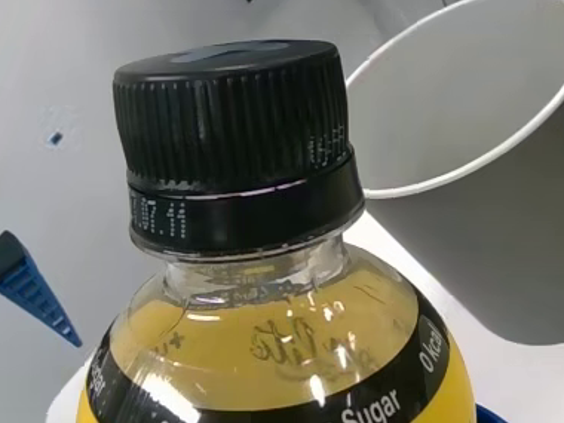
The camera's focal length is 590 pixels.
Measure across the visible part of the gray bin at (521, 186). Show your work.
True size ≈ 28.8 cm
Edge pixels: (454, 4), (529, 344)
Apparent size = sqrt((529 - 454)^2 + (344 - 4)^2) = 348 px
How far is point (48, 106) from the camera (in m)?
1.58
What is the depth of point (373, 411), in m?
0.09
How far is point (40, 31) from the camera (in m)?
1.54
